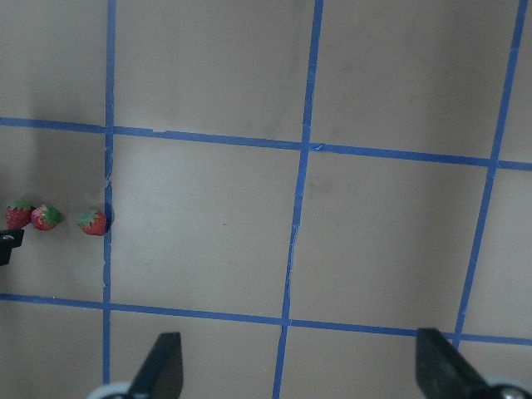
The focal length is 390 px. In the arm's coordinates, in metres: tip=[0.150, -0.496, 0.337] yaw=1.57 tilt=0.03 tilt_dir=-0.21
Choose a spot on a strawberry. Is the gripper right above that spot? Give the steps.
Strawberry: pixel (19, 211)
Going straight down, the gripper lands at: (281, 209)
Offset right in the image ≈ -0.322 m
Offset up in the image ≈ 0.008 m
Image right, in the arm's axes = (cos(yaw), sin(yaw)) = (cos(1.57), sin(1.57)) = (0.001, 1.000)
Image up, in the arm's axes = (-sin(yaw), cos(yaw)) = (-1.000, 0.001)
Move = offset right × image right + offset up × image up = -0.322 × (0.001, 1.000) + 0.008 × (-1.000, 0.001) = (-0.008, -0.322) m
Target = tip + move = (0.150, -0.496) + (-0.008, -0.322) = (0.142, -0.818) m
Length of the move = √((-0.008)² + (-0.322)²) = 0.322 m
Lined up (within 0.02 m)? 0.322 ≥ 0.02, so no
